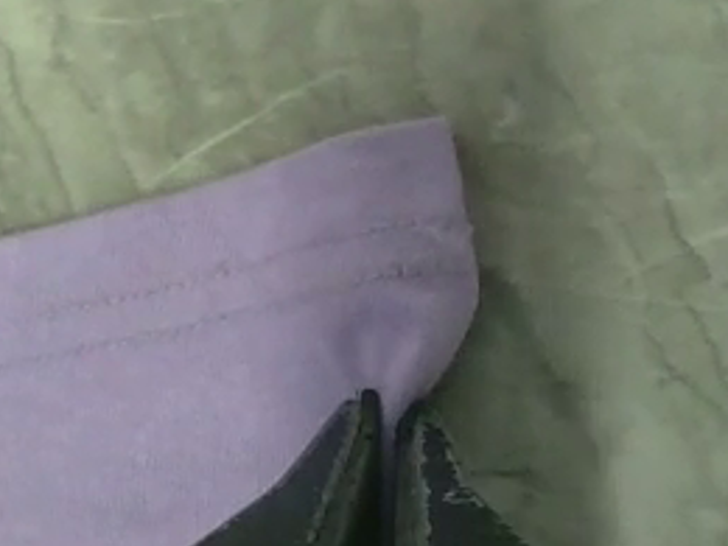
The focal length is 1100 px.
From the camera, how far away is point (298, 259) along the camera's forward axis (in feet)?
0.518

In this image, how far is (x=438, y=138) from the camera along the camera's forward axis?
15.0 centimetres

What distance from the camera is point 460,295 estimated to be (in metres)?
0.150

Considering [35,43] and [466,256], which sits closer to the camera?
[466,256]

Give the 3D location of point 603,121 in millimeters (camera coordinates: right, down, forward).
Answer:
(32, -20, 143)

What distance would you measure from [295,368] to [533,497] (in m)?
0.039

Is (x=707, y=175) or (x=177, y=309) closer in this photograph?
(x=707, y=175)

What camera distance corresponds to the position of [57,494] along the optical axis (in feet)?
0.565

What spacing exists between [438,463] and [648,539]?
0.138 ft

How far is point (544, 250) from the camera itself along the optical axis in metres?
0.147

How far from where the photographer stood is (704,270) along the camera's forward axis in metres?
0.140

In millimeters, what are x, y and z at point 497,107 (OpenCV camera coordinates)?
(18, -22, 148)

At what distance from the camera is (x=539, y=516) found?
14.9 cm

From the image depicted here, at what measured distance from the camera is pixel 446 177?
15.0cm

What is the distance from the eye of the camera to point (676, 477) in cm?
14.2

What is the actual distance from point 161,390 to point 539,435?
0.188ft

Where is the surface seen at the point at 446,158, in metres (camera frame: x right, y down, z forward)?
(0.011, -0.016, 0.150)

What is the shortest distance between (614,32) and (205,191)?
0.205 ft

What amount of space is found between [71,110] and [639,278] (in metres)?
0.089

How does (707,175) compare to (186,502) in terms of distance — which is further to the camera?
(186,502)

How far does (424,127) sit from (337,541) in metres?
0.071
